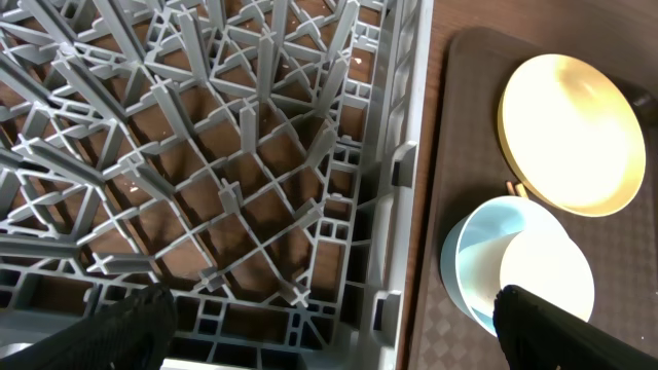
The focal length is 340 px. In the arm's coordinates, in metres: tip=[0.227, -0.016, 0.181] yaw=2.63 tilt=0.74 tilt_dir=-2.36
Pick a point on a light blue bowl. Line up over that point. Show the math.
Light blue bowl: at (508, 215)
Spot straight below the gripper: (274, 282)
Offset right in the image ≈ 0.204 m
Offset up in the image ≈ 0.059 m
Image right, in the arm's axes = (cos(yaw), sin(yaw)) = (cos(2.63), sin(2.63)) = (-0.872, 0.490)
Image up, in the arm's axes = (-sin(yaw), cos(yaw)) = (-0.490, -0.872)
Move = offset right × image right + offset up × image up = 0.204 × (-0.872, 0.490) + 0.059 × (-0.490, -0.872) = (-0.207, 0.049) m
Target = tip + move = (0.227, -0.016) + (-0.207, 0.049) = (0.020, 0.033) m
Length of the move = √((-0.207)² + 0.049²) = 0.213 m
Lined up before moving (within 0.02 m)? 0.213 ≥ 0.02, so no
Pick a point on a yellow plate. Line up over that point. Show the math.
Yellow plate: at (570, 133)
Spot straight below the gripper: (274, 282)
Offset right in the image ≈ 0.322 m
Offset up in the image ≈ 0.162 m
Image right, in the arm's axes = (cos(yaw), sin(yaw)) = (cos(2.63), sin(2.63)) = (-0.872, 0.490)
Image up, in the arm's axes = (-sin(yaw), cos(yaw)) = (-0.490, -0.872)
Move = offset right × image right + offset up × image up = 0.322 × (-0.872, 0.490) + 0.162 × (-0.490, -0.872) = (-0.360, 0.017) m
Target = tip + move = (0.227, -0.016) + (-0.360, 0.017) = (-0.133, 0.001) m
Length of the move = √((-0.360)² + 0.017²) = 0.360 m
Lined up before moving (within 0.02 m)? 0.360 ≥ 0.02, so no
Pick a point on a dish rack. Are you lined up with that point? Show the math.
Dish rack: at (211, 86)
Spot straight below the gripper: (274, 282)
Offset right in the image ≈ -0.064 m
Offset up in the image ≈ 0.163 m
Image right, in the arm's axes = (cos(yaw), sin(yaw)) = (cos(2.63), sin(2.63)) = (-0.872, 0.490)
Image up, in the arm's axes = (-sin(yaw), cos(yaw)) = (-0.490, -0.872)
Move = offset right × image right + offset up × image up = -0.064 × (-0.872, 0.490) + 0.163 × (-0.490, -0.872) = (-0.024, -0.173) m
Target = tip + move = (0.227, -0.016) + (-0.024, -0.173) = (0.203, -0.189) m
Length of the move = √((-0.024)² + (-0.173)²) = 0.175 m
Lined up (within 0.02 m)? 0.175 ≥ 0.02, so no
